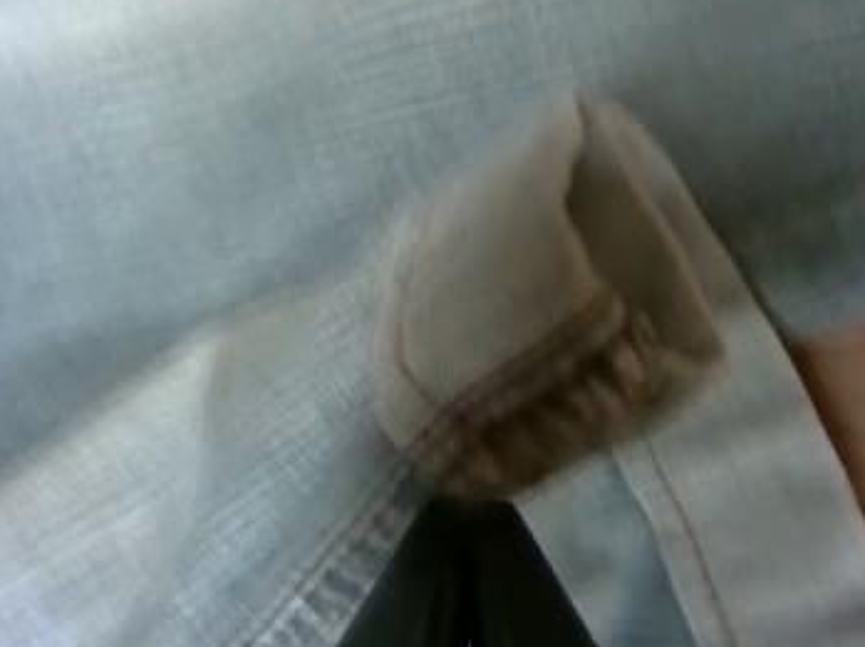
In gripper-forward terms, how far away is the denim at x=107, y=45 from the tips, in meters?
0.096 metres
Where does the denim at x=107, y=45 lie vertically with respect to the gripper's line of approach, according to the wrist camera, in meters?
0.041 metres up
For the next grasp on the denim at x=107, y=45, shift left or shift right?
left
